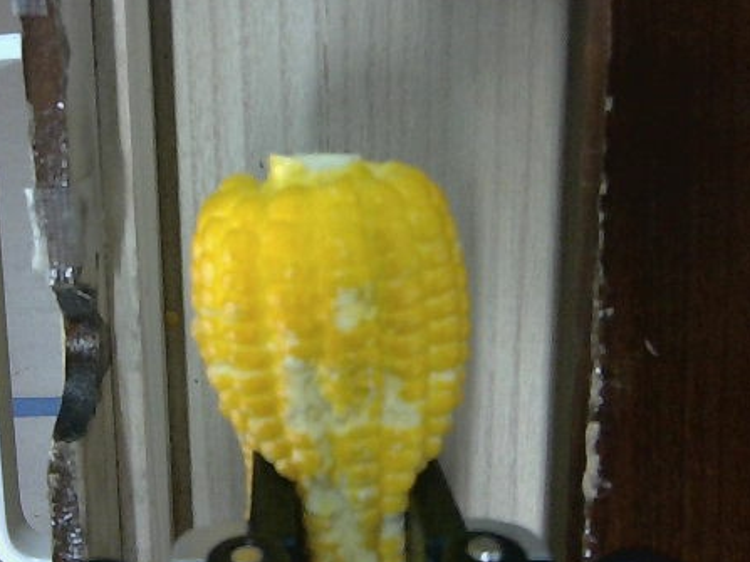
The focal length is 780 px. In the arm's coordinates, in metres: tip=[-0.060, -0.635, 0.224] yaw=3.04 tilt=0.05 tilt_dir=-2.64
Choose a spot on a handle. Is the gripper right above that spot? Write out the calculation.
Handle: at (26, 549)
Where the gripper would land: (307, 351)
Error right in the image: about -0.092 m
Error up in the image: about -0.056 m
Image right, in the arm's axes = (cos(yaw), sin(yaw)) = (cos(3.04), sin(3.04)) = (-0.995, 0.101)
Image up, in the arm's axes = (-sin(yaw), cos(yaw)) = (-0.101, -0.995)
Move = error right * image right + error up * image up = -0.092 * (-0.995, 0.101) + (-0.056) * (-0.101, -0.995) = (0.097, 0.046) m
Goal = tip + move = (-0.060, -0.635) + (0.097, 0.046) = (0.037, -0.589) m
Length of the move = sqrt(0.097^2 + 0.046^2) = 0.107 m
Lined up (within 0.02 m)? 0.107 >= 0.02, so no
